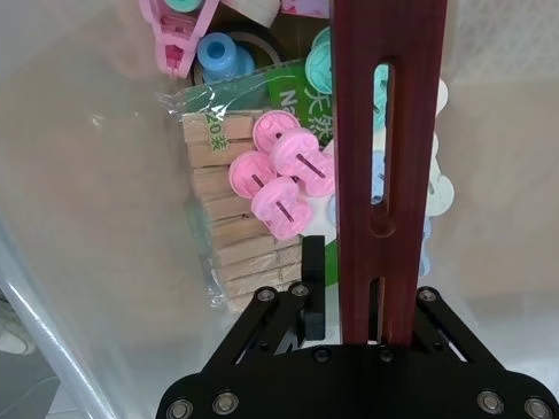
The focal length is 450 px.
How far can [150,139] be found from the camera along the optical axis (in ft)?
0.86

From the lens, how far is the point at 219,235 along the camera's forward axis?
25.6 centimetres

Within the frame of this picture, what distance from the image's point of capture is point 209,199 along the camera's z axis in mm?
250

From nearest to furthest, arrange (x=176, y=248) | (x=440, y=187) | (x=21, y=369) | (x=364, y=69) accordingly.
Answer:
(x=364, y=69), (x=440, y=187), (x=176, y=248), (x=21, y=369)

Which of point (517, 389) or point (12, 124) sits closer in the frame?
point (517, 389)

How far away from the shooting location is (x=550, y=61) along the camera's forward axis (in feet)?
0.82

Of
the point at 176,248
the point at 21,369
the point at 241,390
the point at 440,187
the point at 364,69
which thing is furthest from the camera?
the point at 21,369

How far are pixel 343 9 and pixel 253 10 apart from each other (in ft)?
0.44

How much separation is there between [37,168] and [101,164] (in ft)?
0.12

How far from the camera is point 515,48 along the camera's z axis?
0.804ft

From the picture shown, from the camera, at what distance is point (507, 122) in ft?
0.89

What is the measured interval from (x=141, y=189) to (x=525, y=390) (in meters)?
0.23

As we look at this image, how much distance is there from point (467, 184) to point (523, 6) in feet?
0.37

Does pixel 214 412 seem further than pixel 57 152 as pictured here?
No

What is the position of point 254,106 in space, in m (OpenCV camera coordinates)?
(-0.012, -0.052, 0.228)

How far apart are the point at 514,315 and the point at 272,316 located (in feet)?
0.98

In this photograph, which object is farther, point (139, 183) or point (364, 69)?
point (139, 183)

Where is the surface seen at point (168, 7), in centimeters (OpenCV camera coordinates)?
(-5.0, -9.1, 20.4)

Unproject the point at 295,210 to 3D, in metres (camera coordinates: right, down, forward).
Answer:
(0.009, 0.001, 0.236)

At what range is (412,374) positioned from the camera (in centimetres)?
11.6

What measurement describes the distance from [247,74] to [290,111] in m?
0.03

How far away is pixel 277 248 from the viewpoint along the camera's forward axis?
0.27 m

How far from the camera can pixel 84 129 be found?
0.26 metres
